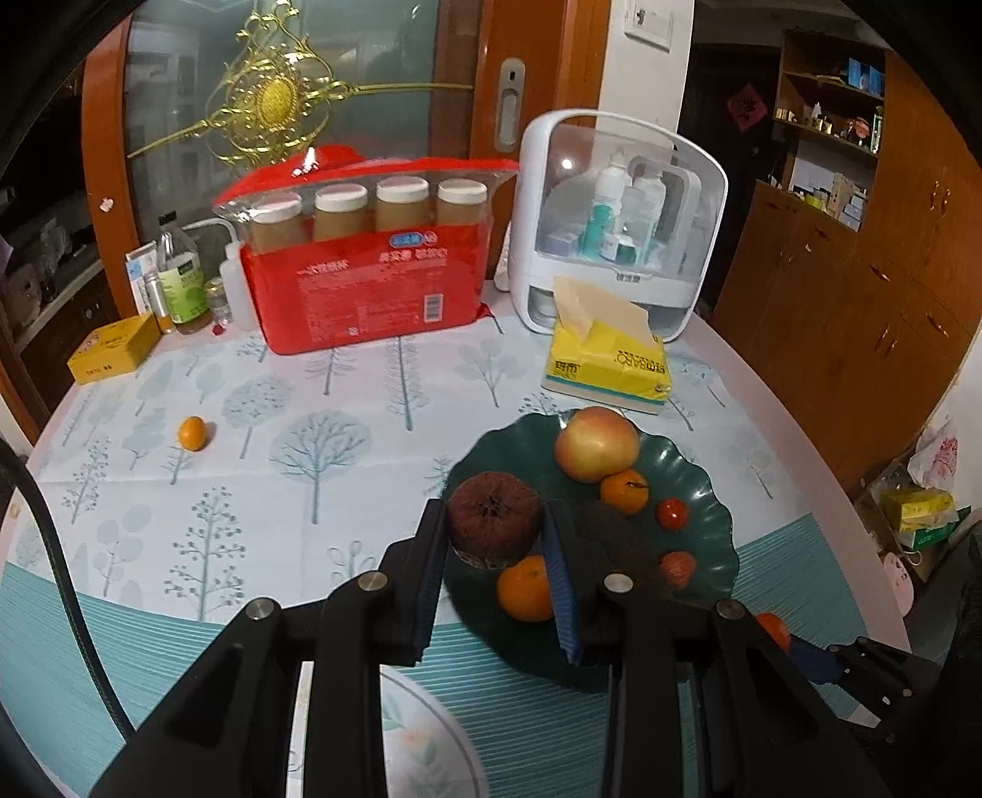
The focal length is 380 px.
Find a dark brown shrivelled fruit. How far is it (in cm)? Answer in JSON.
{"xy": [494, 524], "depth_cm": 10.6}
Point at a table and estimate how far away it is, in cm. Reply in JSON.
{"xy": [258, 491], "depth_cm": 28.4}
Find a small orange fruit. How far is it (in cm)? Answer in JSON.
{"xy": [191, 433], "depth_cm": 29.1}
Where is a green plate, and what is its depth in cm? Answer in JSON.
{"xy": [702, 520], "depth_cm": 28.1}
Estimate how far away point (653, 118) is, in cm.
43.6
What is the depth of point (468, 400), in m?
0.388
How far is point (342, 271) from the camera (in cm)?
36.0
